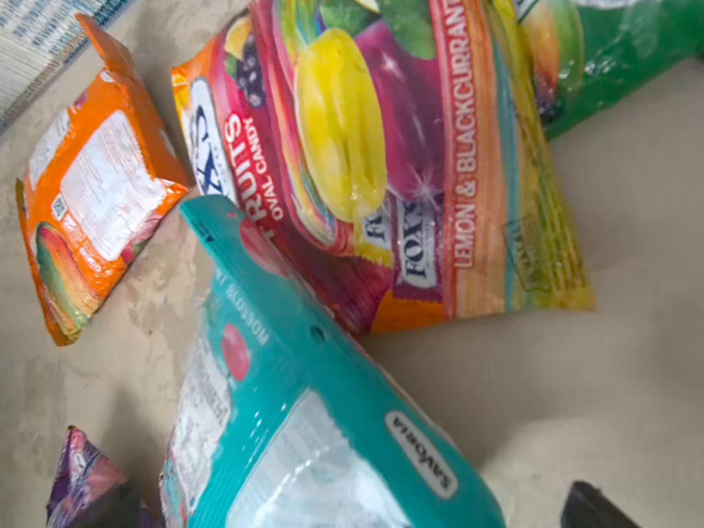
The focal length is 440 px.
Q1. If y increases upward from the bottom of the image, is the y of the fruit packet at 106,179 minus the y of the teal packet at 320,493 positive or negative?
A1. positive

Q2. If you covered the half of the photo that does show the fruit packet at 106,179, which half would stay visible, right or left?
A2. right

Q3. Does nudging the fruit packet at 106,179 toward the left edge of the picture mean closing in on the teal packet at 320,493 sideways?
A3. no

